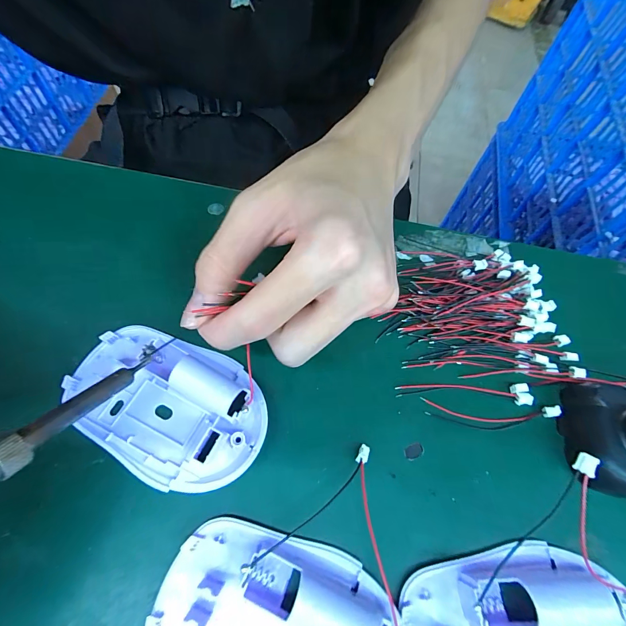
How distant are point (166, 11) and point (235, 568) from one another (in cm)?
30.7

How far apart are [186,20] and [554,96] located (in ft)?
2.181

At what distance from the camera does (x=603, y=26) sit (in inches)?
19.23

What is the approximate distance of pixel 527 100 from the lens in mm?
675

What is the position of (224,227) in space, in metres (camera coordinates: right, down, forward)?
(-0.040, -0.039, 0.148)

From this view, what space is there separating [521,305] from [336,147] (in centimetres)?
13.6

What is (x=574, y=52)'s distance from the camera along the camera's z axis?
1.807 feet

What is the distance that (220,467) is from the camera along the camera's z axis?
0.146 m

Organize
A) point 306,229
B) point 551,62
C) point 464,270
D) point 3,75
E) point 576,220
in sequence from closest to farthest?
point 306,229 < point 464,270 < point 576,220 < point 3,75 < point 551,62

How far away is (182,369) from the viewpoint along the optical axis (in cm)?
15.1

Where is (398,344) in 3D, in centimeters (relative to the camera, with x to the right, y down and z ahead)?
(4.8, 1.8, 18.4)

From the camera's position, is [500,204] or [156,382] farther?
[500,204]

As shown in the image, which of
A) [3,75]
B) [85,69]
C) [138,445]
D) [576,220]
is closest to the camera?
[138,445]

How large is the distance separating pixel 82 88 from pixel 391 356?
2.846 ft

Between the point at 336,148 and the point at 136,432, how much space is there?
165mm

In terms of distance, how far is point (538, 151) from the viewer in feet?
1.944

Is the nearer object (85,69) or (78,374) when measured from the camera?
(78,374)

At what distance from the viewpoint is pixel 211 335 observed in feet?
0.459

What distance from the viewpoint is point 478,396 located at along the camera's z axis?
174mm

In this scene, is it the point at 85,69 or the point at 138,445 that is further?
the point at 85,69

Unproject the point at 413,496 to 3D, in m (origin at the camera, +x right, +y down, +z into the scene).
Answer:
(0.046, 0.085, 0.150)

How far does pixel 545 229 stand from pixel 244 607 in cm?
62.7

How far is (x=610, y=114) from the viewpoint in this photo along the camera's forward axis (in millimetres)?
437
